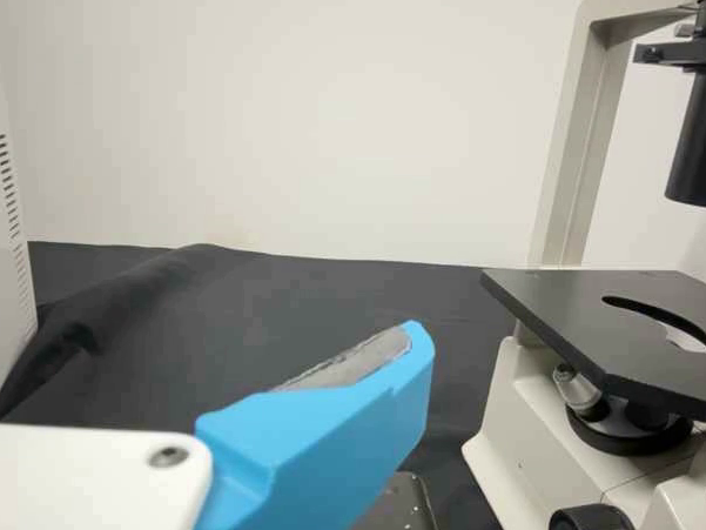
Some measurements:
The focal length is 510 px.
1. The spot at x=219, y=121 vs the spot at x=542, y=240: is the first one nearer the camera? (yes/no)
No.
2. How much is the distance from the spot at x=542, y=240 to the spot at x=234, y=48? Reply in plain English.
distance from the spot at x=542, y=240 to the spot at x=234, y=48 is roughly 80.1 cm
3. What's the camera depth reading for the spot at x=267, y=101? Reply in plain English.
Along the camera's viewing axis, the spot at x=267, y=101 is 105.0 cm out.
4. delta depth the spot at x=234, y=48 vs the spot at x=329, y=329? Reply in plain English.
Along the viewing axis, the spot at x=234, y=48 lies beyond the spot at x=329, y=329 by 25.6 cm.
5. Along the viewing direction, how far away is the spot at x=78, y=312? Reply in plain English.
In this image, the depth of the spot at x=78, y=312 is roughly 63.6 cm.
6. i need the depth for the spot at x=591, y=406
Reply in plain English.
Relative to the camera, the spot at x=591, y=406 sits at a depth of 33.8 cm.
